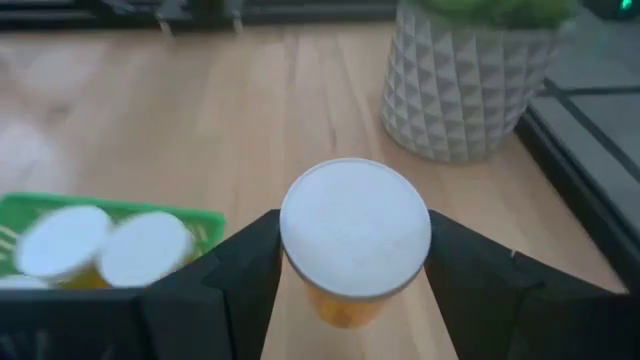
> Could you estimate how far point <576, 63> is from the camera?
2.212m
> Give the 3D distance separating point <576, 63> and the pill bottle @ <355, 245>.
2.882m
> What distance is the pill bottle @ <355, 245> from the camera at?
0.091m
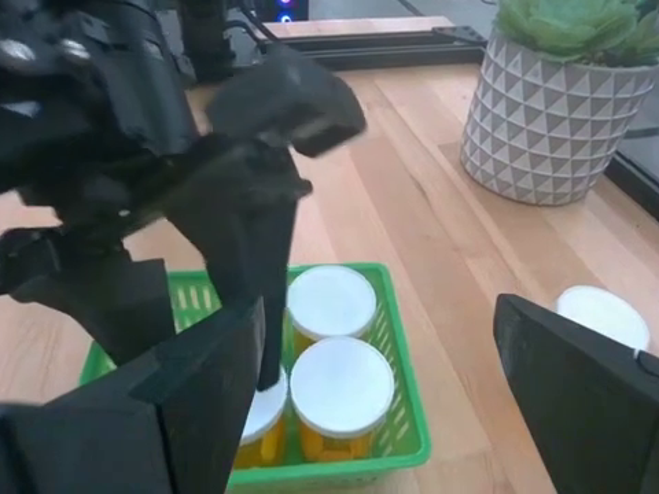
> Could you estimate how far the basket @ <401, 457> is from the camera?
0.181m
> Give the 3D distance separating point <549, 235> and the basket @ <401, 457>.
0.258m
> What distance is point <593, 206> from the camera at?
0.394m
